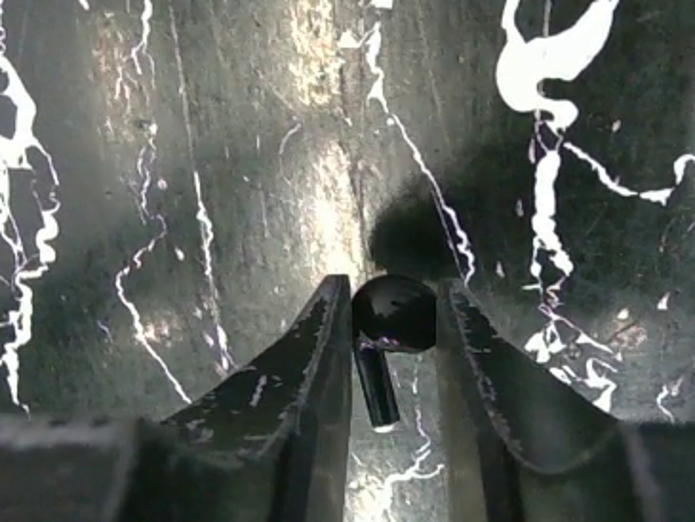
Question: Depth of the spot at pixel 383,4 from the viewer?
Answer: About 14.0 centimeters

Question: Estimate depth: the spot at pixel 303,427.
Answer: About 9.3 centimeters

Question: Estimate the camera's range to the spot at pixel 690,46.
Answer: About 12.7 centimeters

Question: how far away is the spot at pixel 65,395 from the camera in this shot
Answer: About 20.5 centimeters

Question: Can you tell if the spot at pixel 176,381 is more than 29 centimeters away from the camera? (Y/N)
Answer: N

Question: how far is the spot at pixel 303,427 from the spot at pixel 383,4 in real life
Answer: About 8.4 centimeters

